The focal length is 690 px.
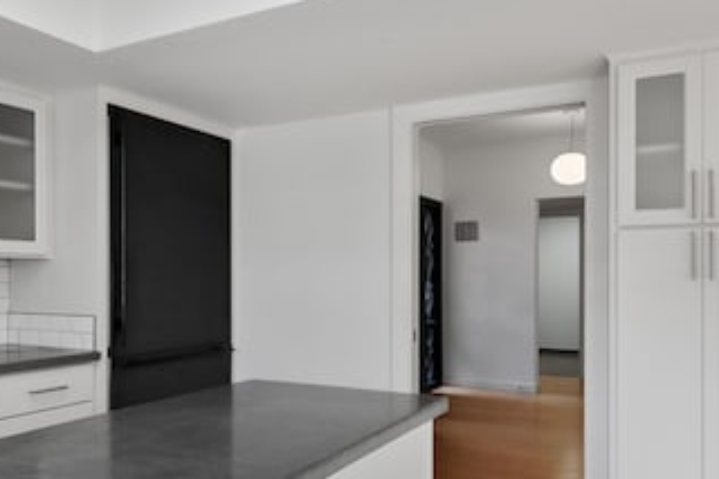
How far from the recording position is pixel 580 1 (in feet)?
7.88

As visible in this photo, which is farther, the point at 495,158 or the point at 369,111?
the point at 495,158

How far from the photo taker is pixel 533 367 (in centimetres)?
752

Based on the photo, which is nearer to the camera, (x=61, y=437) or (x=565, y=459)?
(x=61, y=437)

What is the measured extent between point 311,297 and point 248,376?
639 mm

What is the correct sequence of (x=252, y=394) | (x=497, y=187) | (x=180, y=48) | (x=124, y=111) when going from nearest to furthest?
(x=252, y=394) < (x=180, y=48) < (x=124, y=111) < (x=497, y=187)

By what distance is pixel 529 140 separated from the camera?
7.60 m

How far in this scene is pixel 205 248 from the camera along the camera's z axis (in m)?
3.92

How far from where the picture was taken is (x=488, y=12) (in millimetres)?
2483

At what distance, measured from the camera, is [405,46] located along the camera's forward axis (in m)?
2.82

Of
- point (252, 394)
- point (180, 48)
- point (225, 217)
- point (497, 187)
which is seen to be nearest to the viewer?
point (252, 394)

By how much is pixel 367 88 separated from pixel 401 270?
99 centimetres

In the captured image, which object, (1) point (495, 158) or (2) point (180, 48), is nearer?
(2) point (180, 48)

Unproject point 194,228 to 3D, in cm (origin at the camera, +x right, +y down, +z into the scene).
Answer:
(-93, -6, 381)

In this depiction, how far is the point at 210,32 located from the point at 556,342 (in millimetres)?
8501

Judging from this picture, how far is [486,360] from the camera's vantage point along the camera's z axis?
7741 mm

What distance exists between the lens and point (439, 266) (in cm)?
787

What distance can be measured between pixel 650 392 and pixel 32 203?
113 inches

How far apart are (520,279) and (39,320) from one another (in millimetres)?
5430

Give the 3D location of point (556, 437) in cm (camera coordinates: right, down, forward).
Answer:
(155, 158, 552)

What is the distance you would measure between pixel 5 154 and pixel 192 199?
0.99 meters

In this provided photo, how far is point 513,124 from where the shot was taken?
270 inches

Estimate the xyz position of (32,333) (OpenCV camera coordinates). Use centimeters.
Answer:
(-165, 48, 334)
